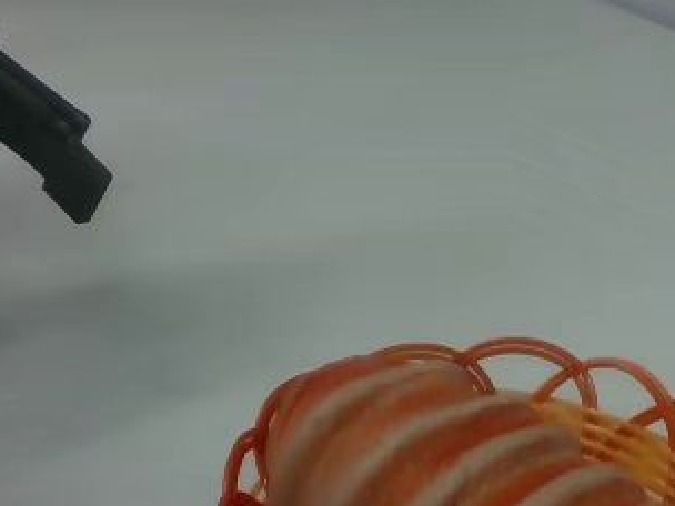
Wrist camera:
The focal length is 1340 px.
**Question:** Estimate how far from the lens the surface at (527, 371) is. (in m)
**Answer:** 0.423

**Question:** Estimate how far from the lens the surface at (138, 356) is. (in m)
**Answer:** 0.445

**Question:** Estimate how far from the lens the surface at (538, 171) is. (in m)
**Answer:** 0.572

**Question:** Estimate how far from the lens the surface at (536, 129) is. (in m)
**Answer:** 0.619

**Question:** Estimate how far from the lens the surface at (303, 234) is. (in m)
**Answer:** 0.527

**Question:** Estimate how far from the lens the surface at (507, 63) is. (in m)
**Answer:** 0.710

